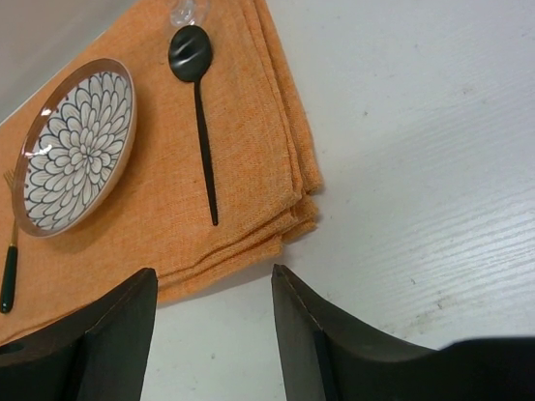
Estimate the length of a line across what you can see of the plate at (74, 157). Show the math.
Real size ≈ 19.9 cm
Edge pixels: (33, 235), (119, 63)
Size in pixels = √((119 − 33)² + (235 − 63)²) = 192 px
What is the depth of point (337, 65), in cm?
28.7
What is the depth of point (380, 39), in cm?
27.3
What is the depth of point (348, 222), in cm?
24.7
